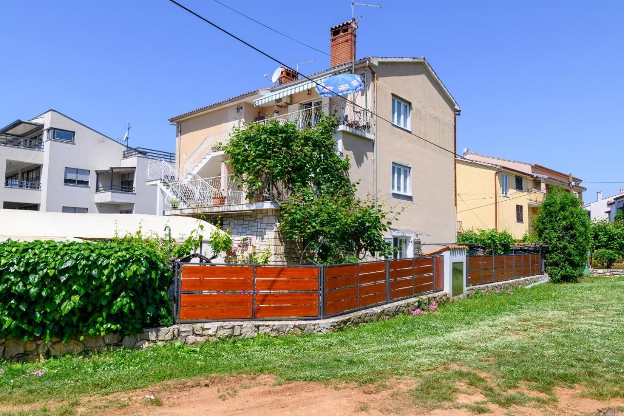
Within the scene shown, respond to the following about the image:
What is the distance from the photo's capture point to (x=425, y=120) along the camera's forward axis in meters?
22.4

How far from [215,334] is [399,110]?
14.3m

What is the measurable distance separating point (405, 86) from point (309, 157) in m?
7.31

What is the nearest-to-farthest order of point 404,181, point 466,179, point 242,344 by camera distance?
point 242,344
point 404,181
point 466,179

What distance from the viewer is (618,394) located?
6.30 meters

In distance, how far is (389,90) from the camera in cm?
1977

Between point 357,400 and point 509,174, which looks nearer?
point 357,400

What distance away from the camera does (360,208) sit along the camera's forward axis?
621 inches

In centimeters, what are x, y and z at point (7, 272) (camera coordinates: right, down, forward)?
(-504, 106, 777)

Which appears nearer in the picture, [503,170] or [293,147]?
[293,147]

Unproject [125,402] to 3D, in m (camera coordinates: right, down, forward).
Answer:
(-2.50, 2.60, 6.29)

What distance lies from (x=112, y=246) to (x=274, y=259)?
8.01 metres

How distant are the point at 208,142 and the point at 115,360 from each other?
51.7ft

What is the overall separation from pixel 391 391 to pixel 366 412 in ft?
2.69

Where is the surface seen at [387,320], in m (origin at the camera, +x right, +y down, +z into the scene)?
(1.99, 2.97, 12.38)

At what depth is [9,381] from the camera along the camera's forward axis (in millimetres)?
7043

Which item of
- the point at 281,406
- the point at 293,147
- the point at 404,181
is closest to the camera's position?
the point at 281,406

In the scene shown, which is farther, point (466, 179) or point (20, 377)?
point (466, 179)

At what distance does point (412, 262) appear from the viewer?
47.3 feet

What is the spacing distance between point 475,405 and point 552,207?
2216 centimetres

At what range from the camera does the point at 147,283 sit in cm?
875

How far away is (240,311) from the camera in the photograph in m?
9.88

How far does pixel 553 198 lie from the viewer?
25188 millimetres
